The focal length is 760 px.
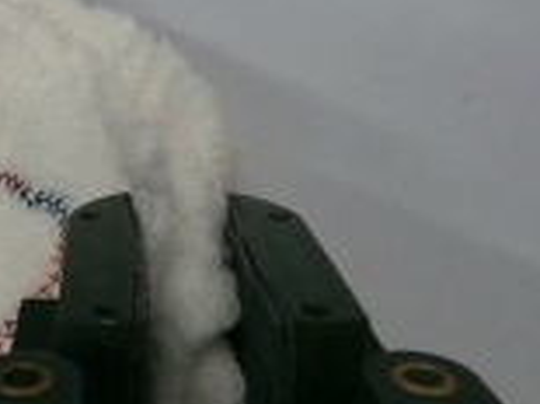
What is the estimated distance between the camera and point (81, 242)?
3.45 inches

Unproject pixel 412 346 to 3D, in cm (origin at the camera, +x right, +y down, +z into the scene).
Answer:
(2.2, 2.3, 12.6)

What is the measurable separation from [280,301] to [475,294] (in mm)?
58

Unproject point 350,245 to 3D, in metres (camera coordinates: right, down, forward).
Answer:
(0.013, 0.008, 0.136)

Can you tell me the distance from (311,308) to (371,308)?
0.052 meters

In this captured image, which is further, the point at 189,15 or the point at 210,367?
the point at 189,15

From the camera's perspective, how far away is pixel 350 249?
13.6cm

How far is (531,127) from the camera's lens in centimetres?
14.3

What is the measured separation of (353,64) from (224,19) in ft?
0.101

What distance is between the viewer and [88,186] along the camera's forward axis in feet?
0.377

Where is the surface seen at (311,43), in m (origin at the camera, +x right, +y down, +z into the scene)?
(0.008, -0.032, 0.159)

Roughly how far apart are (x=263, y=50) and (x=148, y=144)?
0.054m

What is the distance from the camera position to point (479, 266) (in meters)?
0.132

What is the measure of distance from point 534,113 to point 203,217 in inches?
2.87

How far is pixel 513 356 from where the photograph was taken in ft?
0.408

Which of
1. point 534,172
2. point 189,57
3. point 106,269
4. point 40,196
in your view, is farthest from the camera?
point 189,57

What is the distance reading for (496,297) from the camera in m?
0.129

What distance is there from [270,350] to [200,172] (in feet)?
0.114

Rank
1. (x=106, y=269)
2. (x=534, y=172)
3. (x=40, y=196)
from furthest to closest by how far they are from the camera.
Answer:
1. (x=534, y=172)
2. (x=40, y=196)
3. (x=106, y=269)

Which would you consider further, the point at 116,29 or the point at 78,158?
the point at 116,29

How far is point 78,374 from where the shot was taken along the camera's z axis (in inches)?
2.64

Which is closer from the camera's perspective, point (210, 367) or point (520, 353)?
point (210, 367)

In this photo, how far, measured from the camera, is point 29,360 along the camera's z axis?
6.8cm
